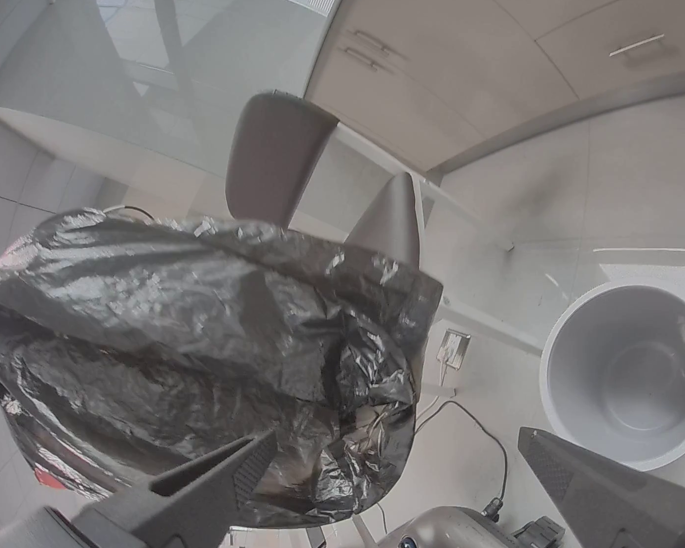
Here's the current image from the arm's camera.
farther target (pixel (247, 119), pixel (592, 375)): pixel (247, 119)
farther target (pixel (481, 493), pixel (441, 465)): pixel (441, 465)
farther target (pixel (411, 150), pixel (258, 179)): pixel (411, 150)
sensor-to-pixel (601, 162) distance (millimeters): 450
distance between pixel (481, 493) and pixel (592, 375) (millimeters): 408
Distance (pixel (258, 179), pixel (247, 119)) (millimeters): 146
pixel (601, 162) ↔ pixel (441, 465) distance (millimeters): 990
